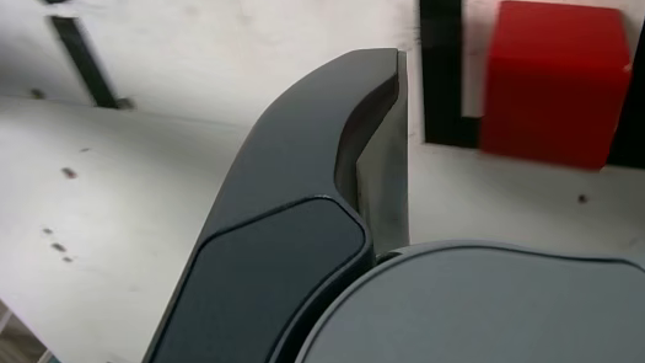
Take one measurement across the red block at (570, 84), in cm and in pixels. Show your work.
Real size ≈ 3.8 cm
Endpoints: (487, 72), (625, 92)
Size in pixels = √((625 − 487)² + (92 − 72)²) = 139 px
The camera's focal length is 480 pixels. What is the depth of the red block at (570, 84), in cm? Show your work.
Distance = focal length × real size / size in pixels = 480 × 3.8 / 139 = 13.1 cm
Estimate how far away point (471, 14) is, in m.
0.17
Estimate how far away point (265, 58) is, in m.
0.21
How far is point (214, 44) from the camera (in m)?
0.22
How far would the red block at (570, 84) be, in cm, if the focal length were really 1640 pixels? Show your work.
Distance = focal length × real size / size in pixels = 1640 × 3.8 / 139 = 44.8 cm
